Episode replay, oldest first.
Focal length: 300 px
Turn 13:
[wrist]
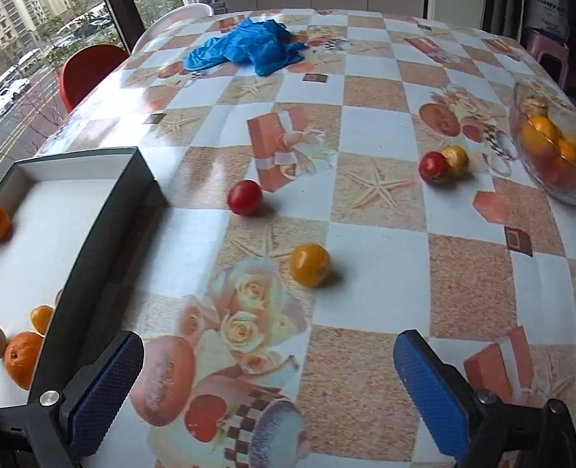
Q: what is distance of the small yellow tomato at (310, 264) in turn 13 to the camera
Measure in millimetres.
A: around 151mm
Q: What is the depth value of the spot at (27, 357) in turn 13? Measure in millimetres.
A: around 115mm
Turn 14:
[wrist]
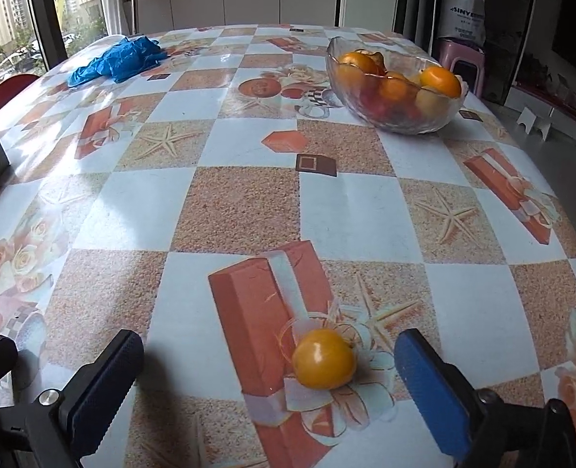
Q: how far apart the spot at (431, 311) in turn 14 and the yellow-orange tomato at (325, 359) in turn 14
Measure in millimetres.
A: around 64mm
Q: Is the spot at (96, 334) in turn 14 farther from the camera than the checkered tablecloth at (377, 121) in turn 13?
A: no
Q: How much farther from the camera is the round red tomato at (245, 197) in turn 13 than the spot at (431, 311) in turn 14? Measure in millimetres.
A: 58mm
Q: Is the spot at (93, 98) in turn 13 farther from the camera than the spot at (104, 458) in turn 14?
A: yes
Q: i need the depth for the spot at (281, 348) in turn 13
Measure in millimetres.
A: around 146mm
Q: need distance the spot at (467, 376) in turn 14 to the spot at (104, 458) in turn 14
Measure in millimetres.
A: around 154mm
